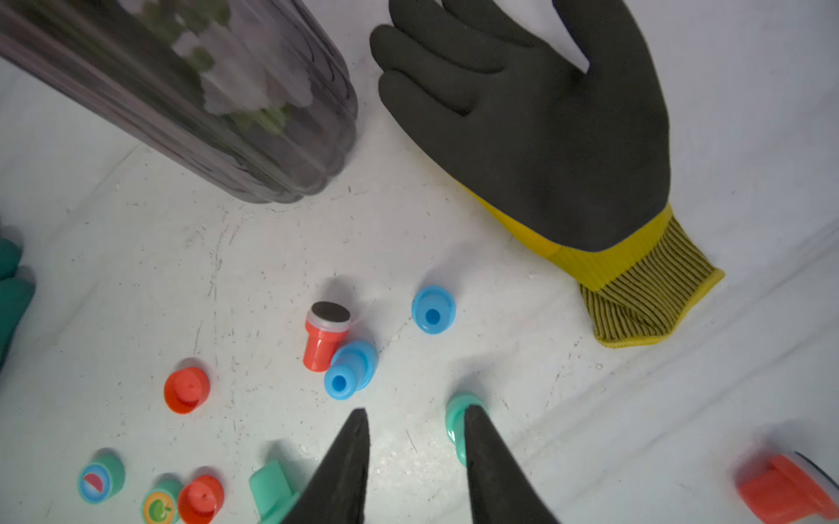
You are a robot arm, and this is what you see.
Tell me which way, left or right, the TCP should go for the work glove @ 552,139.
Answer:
right
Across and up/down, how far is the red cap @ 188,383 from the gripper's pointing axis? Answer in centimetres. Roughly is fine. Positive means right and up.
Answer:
-15, -7
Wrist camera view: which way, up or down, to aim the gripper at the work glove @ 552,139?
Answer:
up
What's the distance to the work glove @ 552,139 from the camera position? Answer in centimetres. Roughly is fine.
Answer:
17
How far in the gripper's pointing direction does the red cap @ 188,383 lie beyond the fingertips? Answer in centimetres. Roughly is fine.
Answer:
8
